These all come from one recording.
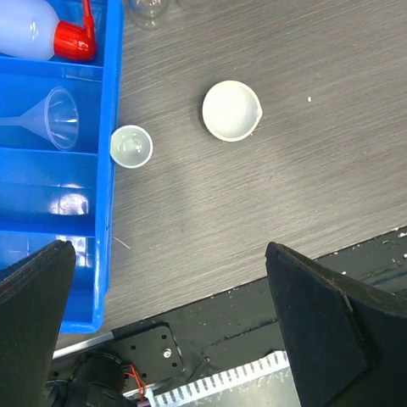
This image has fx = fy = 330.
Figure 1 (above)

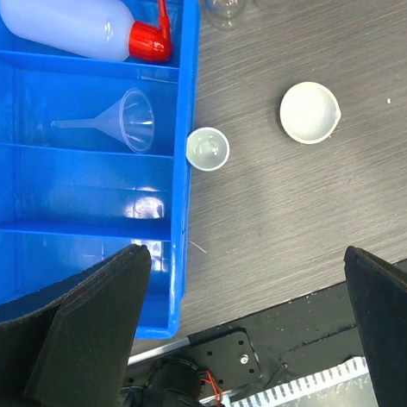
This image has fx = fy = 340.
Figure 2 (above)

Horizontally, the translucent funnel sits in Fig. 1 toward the left.
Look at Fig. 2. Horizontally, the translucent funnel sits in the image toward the left.
